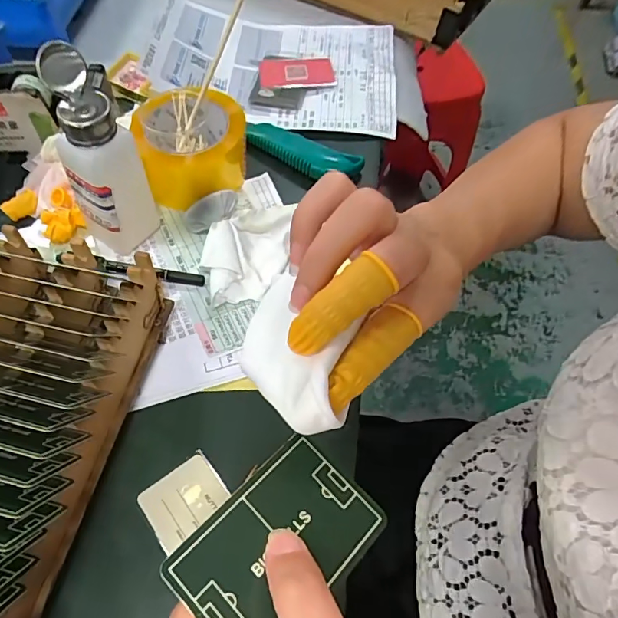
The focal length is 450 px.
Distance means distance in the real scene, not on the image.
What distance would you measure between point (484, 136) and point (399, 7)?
1158 mm

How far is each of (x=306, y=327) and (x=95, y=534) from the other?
0.221 metres

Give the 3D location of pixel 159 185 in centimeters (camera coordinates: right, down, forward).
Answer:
(-14.7, -11.5, 42.0)

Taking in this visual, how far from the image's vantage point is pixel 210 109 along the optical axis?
0.453 m

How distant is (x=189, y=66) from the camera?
0.526 metres

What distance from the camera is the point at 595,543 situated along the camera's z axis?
238 mm

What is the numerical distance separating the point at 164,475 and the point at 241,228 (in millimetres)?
229

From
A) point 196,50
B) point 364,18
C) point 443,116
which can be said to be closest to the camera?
point 196,50

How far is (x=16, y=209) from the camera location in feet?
1.316

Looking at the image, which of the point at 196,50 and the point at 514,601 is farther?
the point at 196,50

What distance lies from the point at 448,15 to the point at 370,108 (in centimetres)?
17.8

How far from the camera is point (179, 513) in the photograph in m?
0.282

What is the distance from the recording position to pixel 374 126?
1.723 feet

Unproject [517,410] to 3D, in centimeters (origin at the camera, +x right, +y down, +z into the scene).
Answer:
(19.8, 10.5, 47.4)

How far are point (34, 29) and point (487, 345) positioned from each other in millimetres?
1182

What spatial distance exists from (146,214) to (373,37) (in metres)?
0.395

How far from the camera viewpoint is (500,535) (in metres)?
0.354

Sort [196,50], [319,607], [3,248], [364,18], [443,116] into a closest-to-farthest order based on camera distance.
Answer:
1. [319,607]
2. [3,248]
3. [196,50]
4. [364,18]
5. [443,116]

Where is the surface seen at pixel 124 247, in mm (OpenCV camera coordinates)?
(-177, -56, 403)

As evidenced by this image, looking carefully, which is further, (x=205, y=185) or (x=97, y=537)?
(x=205, y=185)

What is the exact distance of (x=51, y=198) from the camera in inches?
16.34

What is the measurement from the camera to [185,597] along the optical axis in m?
0.148
